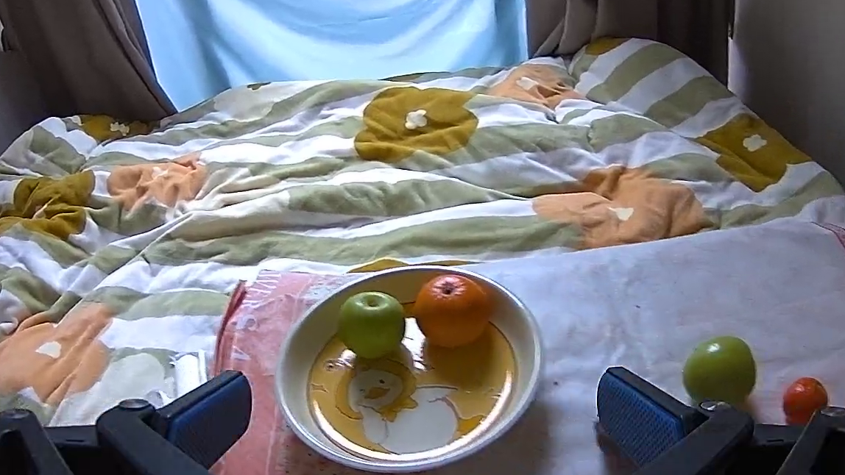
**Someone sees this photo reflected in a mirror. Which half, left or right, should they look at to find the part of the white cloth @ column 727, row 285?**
Left.

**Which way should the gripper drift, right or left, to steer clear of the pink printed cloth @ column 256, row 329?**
Right.

